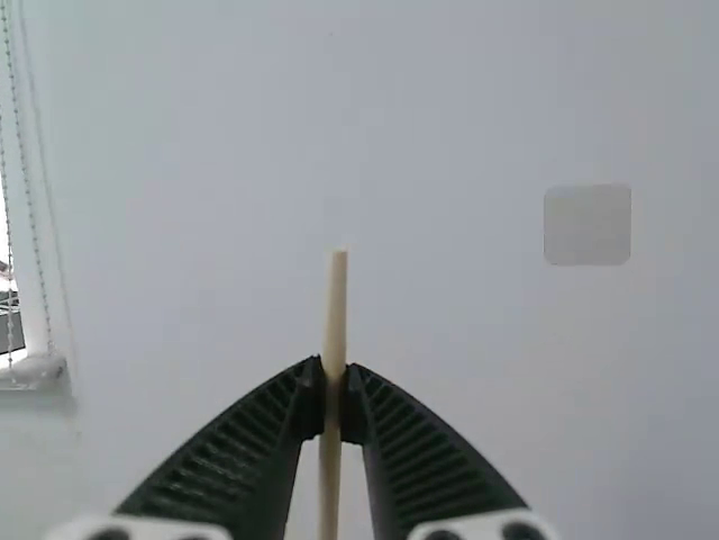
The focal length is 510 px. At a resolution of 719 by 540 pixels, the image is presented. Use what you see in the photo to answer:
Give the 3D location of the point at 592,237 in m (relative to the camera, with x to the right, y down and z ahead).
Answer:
(0.179, -0.020, 0.387)

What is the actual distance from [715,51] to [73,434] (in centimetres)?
69.6

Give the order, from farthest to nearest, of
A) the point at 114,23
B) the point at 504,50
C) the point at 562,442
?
the point at 114,23 → the point at 562,442 → the point at 504,50

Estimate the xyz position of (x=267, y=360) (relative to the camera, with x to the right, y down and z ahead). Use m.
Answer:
(-0.083, 0.092, 0.486)

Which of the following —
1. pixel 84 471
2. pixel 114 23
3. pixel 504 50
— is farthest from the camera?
pixel 84 471

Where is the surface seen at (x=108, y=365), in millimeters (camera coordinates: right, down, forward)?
(-262, 107, 545)

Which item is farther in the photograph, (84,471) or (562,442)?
(84,471)

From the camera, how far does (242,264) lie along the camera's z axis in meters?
0.48

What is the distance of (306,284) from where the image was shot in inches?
18.13

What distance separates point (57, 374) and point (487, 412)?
0.46 metres

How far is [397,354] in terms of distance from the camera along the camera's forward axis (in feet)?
1.46

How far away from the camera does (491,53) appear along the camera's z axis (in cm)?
38.4

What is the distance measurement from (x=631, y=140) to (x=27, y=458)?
709mm

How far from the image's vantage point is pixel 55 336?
55.8 cm

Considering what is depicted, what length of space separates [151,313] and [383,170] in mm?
280

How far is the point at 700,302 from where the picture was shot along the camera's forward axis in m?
0.37

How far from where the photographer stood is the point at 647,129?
0.37 m

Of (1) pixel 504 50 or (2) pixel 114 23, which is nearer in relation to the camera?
(1) pixel 504 50

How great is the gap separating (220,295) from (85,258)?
0.16 metres

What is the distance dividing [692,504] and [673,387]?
3.94 inches

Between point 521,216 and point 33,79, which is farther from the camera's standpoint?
point 33,79

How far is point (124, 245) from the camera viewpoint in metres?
0.51

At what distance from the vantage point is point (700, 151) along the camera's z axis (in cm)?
35.9
